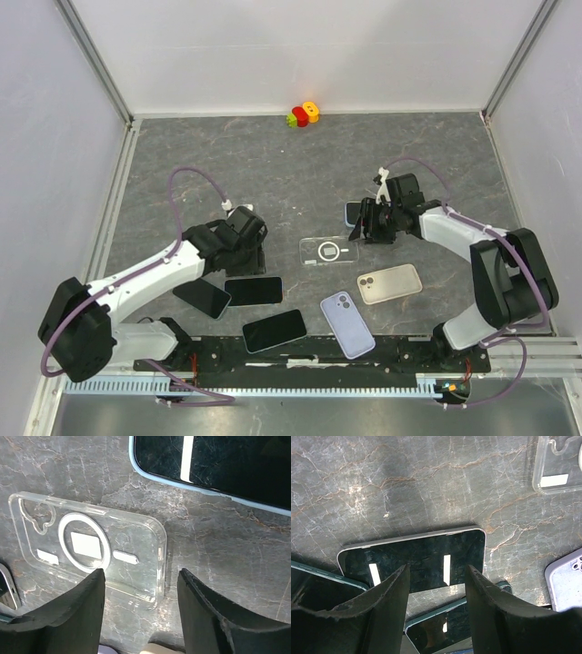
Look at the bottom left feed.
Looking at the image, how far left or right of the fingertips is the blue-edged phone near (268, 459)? 0.057 metres right.
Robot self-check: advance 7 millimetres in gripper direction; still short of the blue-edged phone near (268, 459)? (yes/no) Yes.
